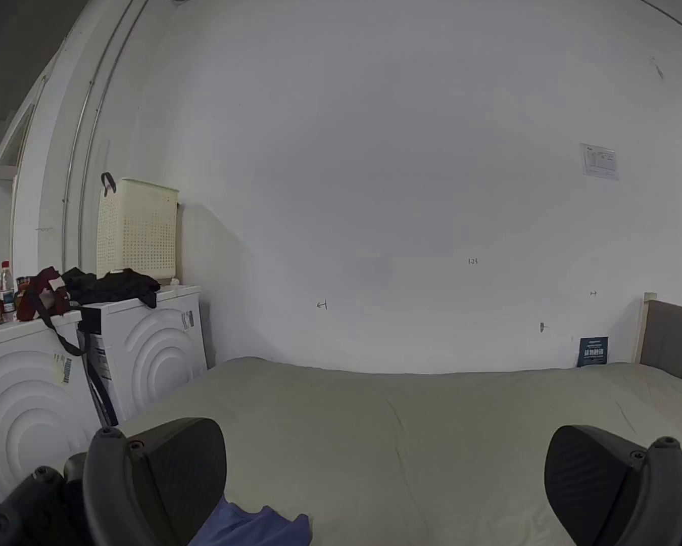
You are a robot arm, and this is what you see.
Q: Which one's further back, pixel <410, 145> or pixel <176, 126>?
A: Pixel <176, 126>.
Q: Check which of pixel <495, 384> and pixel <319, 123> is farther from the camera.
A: Pixel <319, 123>.
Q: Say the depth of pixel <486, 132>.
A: About 1.047 meters.
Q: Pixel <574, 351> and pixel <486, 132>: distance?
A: About 1.081 meters.
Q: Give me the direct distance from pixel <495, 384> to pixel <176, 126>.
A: About 2.126 meters.
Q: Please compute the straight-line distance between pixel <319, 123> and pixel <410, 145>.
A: About 0.440 meters.
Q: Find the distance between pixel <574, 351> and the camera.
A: About 0.973 meters.
